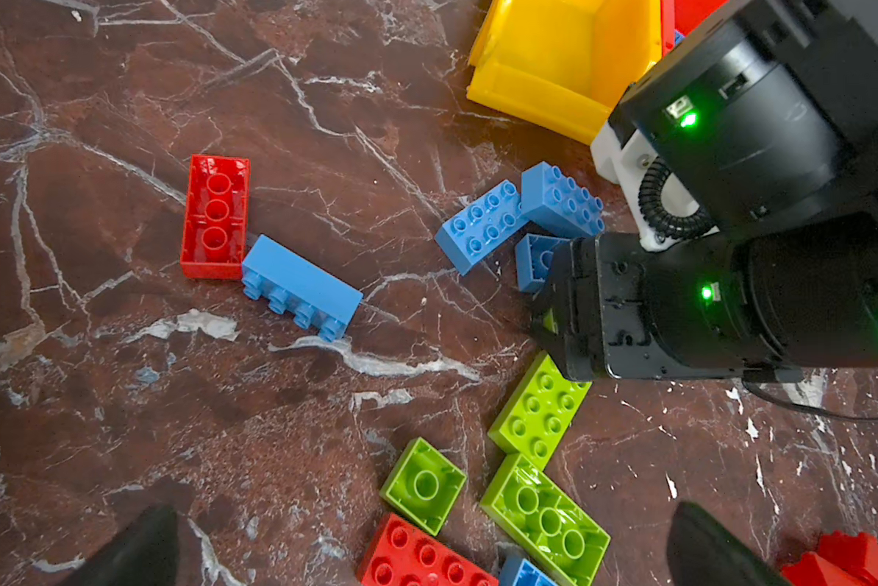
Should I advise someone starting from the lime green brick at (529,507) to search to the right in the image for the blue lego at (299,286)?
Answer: no
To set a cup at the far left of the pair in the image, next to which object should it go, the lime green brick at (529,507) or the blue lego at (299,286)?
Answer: the blue lego
